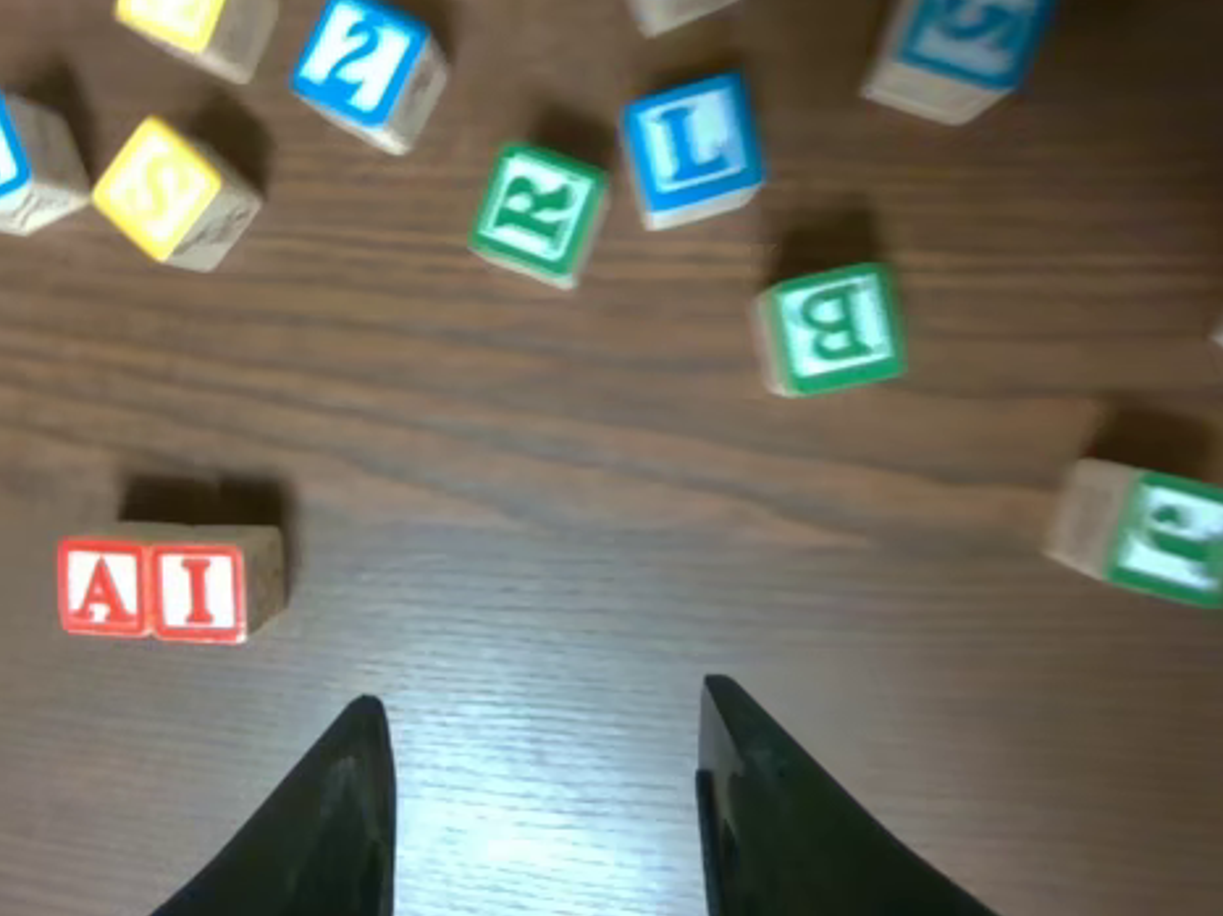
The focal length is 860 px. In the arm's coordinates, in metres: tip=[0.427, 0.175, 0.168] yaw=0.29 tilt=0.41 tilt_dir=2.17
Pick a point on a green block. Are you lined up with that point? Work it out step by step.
Green block: at (544, 200)
Going straight down, the gripper lands at: (597, 537)
Error right in the image: about -0.013 m
Error up in the image: about 0.096 m
Image right, in the arm's axes = (cos(yaw), sin(yaw)) = (cos(0.29), sin(0.29)) = (0.958, 0.286)
Image up, in the arm's axes = (-sin(yaw), cos(yaw)) = (-0.286, 0.958)
Move = error right * image right + error up * image up = -0.013 * (0.958, 0.286) + 0.096 * (-0.286, 0.958) = (-0.040, 0.088) m
New position = tip + move = (0.427, 0.175) + (-0.040, 0.088) = (0.387, 0.263) m
Length of the move = sqrt((-0.040)^2 + 0.088^2) = 0.097 m
Lined up (within 0.02 m)? 0.097 >= 0.02, so no
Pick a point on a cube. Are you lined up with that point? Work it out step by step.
Cube: at (1150, 531)
Going straight down, the gripper lands at: (597, 537)
Error right in the image: about 0.143 m
Error up in the image: about 0.010 m
Image right, in the arm's axes = (cos(yaw), sin(yaw)) = (cos(0.29), sin(0.29)) = (0.958, 0.286)
Image up, in the arm's axes = (-sin(yaw), cos(yaw)) = (-0.286, 0.958)
Move = error right * image right + error up * image up = 0.143 * (0.958, 0.286) + 0.010 * (-0.286, 0.958) = (0.134, 0.050) m
New position = tip + move = (0.427, 0.175) + (0.134, 0.050) = (0.561, 0.225) m
Length of the move = sqrt(0.134^2 + 0.050^2) = 0.143 m
Lined up (within 0.02 m)? 0.143 >= 0.02, so no
